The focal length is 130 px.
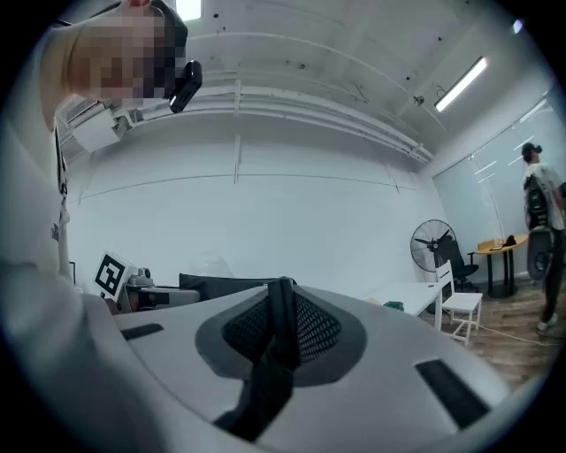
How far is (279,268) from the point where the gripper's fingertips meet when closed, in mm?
1150

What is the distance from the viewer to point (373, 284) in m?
1.346

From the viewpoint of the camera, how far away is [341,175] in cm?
172.8

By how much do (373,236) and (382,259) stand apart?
32.8cm

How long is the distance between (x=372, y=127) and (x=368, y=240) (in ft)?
5.422

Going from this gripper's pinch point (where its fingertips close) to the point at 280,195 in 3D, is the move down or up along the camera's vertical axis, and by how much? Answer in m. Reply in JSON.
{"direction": "up", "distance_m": 0.354}

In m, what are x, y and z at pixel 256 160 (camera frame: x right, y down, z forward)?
(-0.336, -0.751, 1.507)

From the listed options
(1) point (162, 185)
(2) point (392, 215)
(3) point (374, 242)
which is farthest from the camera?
(2) point (392, 215)

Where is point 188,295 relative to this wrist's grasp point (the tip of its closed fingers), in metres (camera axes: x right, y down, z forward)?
(-0.148, 0.066, 0.068)

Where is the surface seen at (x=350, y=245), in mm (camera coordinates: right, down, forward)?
(765, 261, 1429)

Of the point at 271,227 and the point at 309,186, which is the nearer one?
the point at 271,227

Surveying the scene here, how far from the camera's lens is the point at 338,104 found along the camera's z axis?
3.938 ft

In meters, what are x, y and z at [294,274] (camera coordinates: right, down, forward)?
(0.103, 0.489, 1.206)

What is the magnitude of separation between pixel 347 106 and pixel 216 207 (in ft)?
6.255

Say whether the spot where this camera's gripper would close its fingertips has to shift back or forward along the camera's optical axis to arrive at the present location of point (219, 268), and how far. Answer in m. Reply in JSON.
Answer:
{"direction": "forward", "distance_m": 0.841}

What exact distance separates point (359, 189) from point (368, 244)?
0.782m

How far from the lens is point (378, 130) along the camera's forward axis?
155.8cm

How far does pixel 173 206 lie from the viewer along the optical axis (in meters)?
1.138

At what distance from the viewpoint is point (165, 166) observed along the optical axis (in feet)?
4.049

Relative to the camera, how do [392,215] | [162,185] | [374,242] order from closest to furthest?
1. [162,185]
2. [374,242]
3. [392,215]

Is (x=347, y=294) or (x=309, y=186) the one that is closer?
(x=347, y=294)

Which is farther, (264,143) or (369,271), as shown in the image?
(264,143)

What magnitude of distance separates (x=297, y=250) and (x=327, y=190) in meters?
0.843

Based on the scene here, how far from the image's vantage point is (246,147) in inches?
60.70

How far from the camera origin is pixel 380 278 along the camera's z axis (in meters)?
1.392

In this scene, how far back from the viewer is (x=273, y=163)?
60.66 inches

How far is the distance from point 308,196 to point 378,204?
45.33 inches
